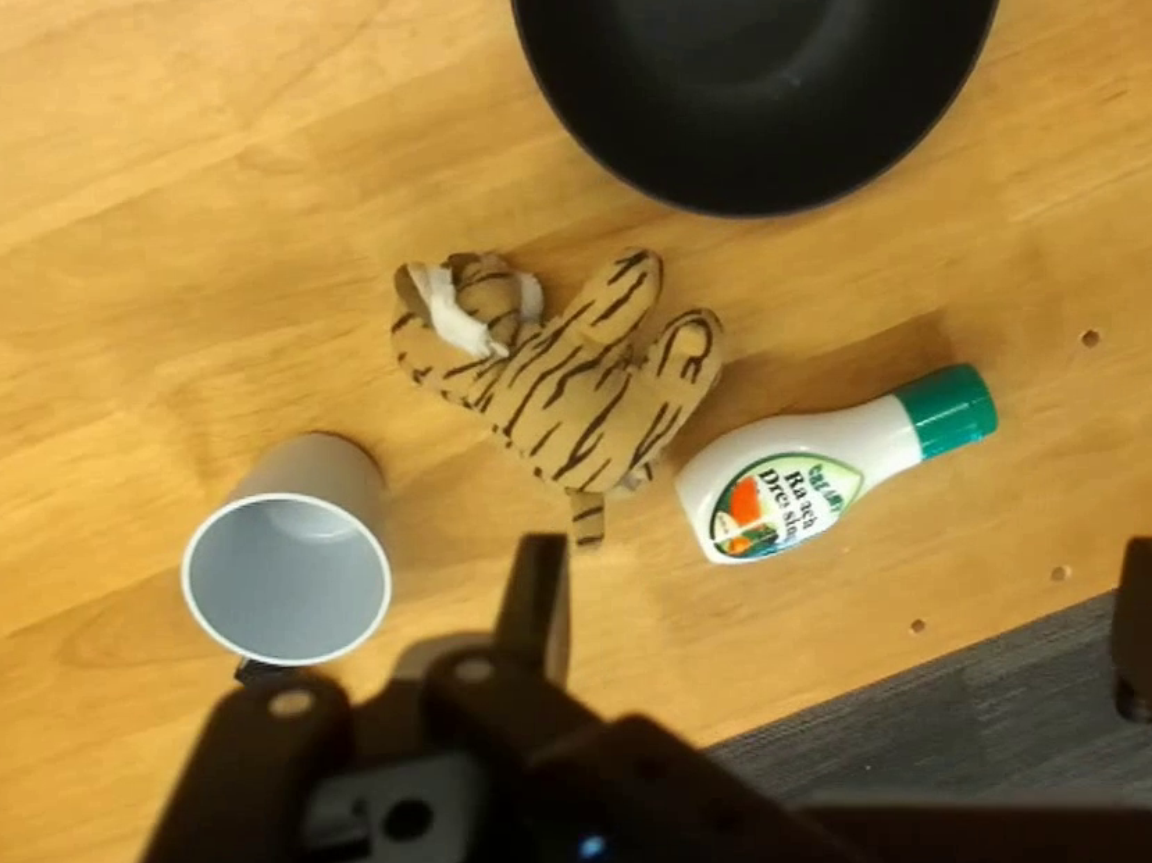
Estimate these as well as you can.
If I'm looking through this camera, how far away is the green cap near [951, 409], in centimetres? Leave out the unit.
45.3
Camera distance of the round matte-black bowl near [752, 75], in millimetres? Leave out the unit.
414
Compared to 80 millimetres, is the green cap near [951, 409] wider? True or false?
False.
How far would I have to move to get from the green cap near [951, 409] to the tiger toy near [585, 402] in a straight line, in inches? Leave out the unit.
6.7
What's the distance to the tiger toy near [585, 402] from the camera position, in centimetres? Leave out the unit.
39.0
